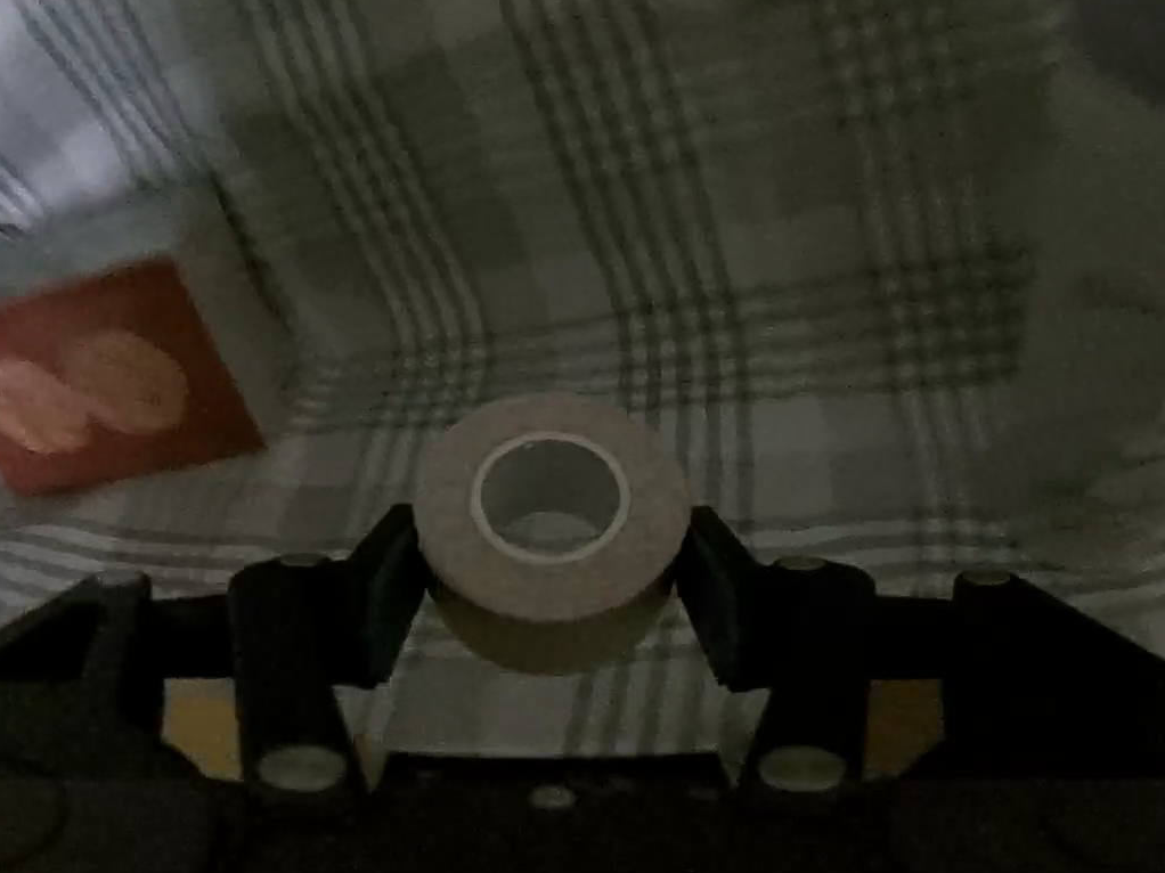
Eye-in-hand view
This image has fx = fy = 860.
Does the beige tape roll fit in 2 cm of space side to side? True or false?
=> false
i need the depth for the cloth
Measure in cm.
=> 25.0 cm
